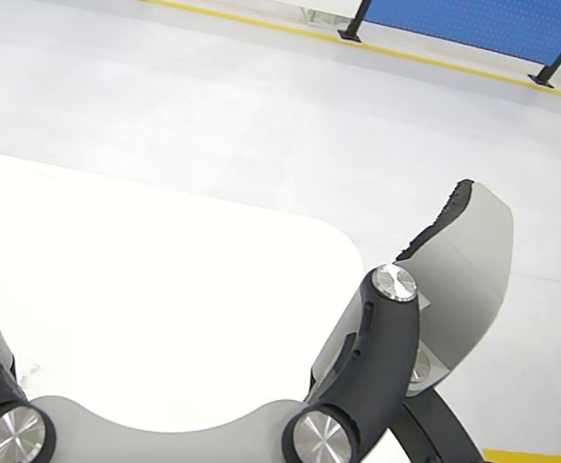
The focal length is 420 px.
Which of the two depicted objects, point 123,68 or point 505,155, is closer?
point 123,68

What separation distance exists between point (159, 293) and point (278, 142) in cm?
140.4

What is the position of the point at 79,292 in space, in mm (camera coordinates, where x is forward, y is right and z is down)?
(354, -179, 58)

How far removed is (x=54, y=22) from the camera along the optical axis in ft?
5.757

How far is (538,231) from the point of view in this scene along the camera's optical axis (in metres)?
1.909

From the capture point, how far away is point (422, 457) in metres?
0.095

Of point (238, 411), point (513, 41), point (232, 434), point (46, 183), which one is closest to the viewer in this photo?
point (232, 434)

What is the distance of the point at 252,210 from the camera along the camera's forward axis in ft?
1.582

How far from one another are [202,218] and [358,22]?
254.1 cm

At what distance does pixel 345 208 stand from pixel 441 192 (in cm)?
49.8

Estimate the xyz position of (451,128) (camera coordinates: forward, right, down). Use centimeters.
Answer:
(224.9, 83.9, -51.0)

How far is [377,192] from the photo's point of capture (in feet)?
5.649

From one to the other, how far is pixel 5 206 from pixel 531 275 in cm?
177.3

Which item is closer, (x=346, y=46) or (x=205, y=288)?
(x=205, y=288)

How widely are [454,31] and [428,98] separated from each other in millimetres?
792

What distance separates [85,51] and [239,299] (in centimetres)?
178.0

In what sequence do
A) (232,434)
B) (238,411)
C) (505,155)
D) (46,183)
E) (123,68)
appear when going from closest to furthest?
(232,434), (238,411), (46,183), (123,68), (505,155)

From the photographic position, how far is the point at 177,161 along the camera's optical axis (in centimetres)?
146.9

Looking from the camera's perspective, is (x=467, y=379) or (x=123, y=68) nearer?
(x=467, y=379)

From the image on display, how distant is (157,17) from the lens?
205.8 centimetres

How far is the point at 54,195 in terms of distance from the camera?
405mm

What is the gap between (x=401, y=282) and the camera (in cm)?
8.8

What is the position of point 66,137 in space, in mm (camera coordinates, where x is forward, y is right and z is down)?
(1361, -784, -317)
